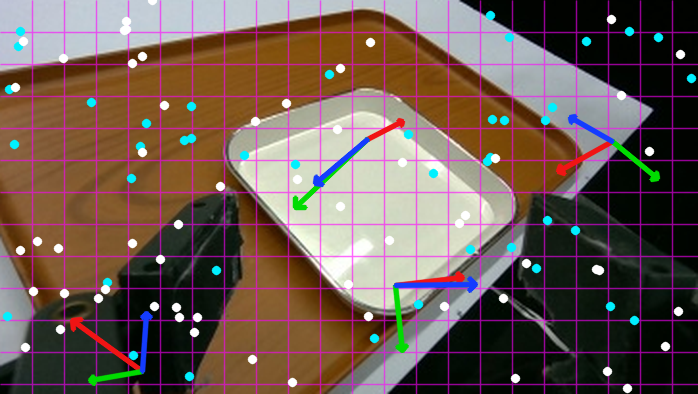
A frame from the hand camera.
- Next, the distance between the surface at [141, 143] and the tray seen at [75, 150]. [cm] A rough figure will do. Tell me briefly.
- Best guess: 3cm.
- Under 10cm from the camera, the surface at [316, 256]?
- Nope.
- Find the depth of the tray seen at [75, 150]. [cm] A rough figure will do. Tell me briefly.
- Looks like 24cm.
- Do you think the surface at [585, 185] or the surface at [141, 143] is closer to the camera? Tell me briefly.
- Should be the surface at [141, 143].
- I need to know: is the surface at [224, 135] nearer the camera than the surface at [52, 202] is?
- Nope.
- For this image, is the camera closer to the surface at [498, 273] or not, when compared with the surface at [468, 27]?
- Yep.
